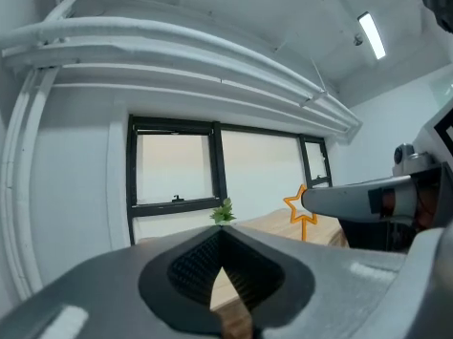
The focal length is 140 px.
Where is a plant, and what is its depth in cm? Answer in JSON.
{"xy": [222, 214], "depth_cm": 86.5}
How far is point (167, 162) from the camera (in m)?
1.33
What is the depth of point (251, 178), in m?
1.66
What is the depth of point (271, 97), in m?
1.57
